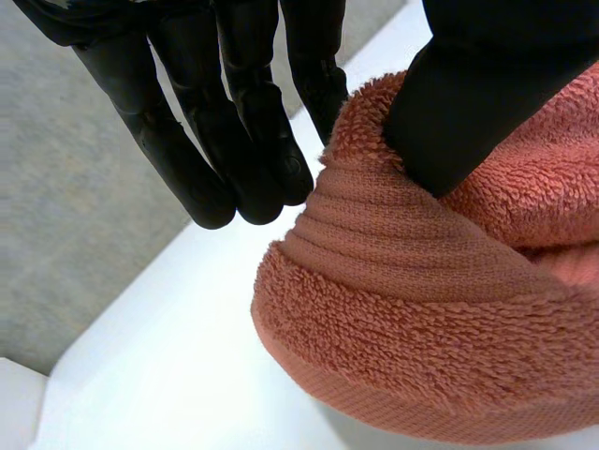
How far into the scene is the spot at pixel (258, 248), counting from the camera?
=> around 44.8 cm
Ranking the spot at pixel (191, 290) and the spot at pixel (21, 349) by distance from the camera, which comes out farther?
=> the spot at pixel (21, 349)
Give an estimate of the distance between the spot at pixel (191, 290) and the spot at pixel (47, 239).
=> around 26.6 cm
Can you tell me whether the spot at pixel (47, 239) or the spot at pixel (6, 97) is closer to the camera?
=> the spot at pixel (6, 97)
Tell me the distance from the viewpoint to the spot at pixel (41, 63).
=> around 49.4 cm
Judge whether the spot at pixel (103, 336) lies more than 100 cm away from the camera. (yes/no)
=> no
